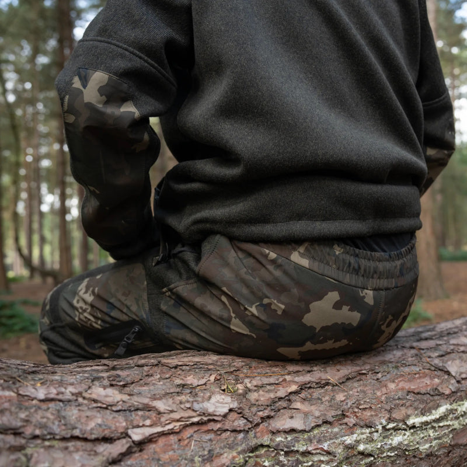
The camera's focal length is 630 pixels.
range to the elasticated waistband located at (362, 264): 0.988 meters
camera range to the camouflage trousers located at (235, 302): 0.981 meters
